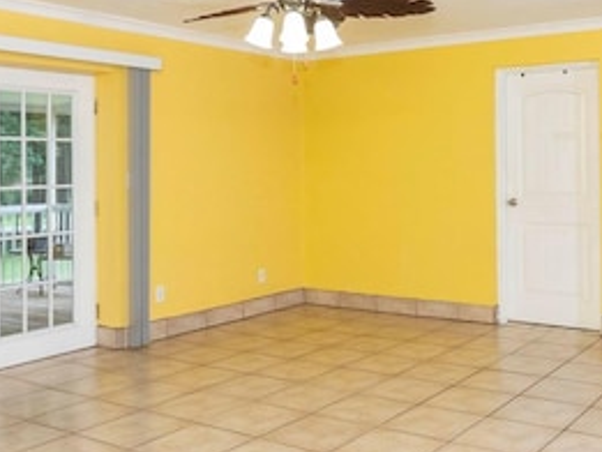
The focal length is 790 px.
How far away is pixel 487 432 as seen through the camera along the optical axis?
408 cm

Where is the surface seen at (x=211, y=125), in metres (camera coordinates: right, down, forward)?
(-0.77, -0.86, 6.76)

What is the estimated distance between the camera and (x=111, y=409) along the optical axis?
4542 millimetres

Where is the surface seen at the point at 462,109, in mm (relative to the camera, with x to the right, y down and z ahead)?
(1405, -1014, 6825)

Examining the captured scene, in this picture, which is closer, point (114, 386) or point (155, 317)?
point (114, 386)

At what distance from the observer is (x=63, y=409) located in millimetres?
4559

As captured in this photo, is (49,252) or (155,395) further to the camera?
(49,252)

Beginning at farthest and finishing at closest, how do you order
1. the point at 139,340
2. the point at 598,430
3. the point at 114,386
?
the point at 139,340 > the point at 114,386 > the point at 598,430

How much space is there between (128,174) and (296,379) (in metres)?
2.04

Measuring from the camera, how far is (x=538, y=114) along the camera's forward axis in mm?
6569

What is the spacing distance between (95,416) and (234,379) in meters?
1.04

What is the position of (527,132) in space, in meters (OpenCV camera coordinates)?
(1.91, -0.79, 6.63)

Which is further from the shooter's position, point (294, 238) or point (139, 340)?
point (294, 238)

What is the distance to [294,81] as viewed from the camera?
7.73m

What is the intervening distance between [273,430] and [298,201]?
3937 mm

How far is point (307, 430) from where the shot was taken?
13.6 ft

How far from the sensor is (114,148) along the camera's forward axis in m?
5.98

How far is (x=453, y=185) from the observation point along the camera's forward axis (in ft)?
22.8

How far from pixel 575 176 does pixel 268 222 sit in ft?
9.12

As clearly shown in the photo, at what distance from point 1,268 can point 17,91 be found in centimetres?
125

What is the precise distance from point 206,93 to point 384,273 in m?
2.35

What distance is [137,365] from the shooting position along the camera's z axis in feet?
18.2

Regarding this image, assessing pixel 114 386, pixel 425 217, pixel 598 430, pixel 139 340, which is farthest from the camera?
pixel 425 217
